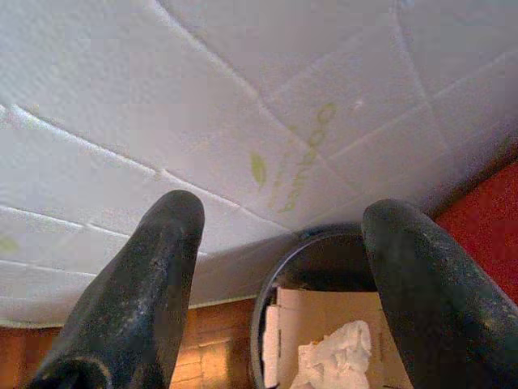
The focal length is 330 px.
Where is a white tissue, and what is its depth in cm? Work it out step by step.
Location: (335, 364)
Edges: (299, 354), (370, 354)
Apparent size = 370 − 299 = 71 px
Real size ≈ 10.4 cm
Distance = focal length × real size ÷ apparent size = 330 × 10.4 ÷ 71 = 48.3 cm
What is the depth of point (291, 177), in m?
0.307
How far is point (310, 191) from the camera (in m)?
0.338
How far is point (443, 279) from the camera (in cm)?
6.4
